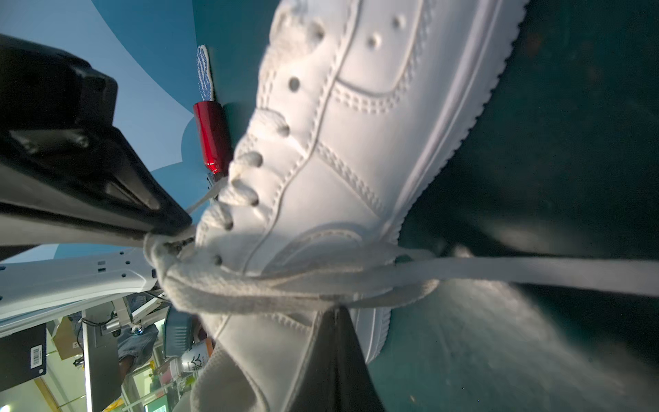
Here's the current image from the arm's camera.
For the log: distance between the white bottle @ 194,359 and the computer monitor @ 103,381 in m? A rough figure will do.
0.40

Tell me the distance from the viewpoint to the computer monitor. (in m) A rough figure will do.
0.76

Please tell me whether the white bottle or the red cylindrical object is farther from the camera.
white bottle

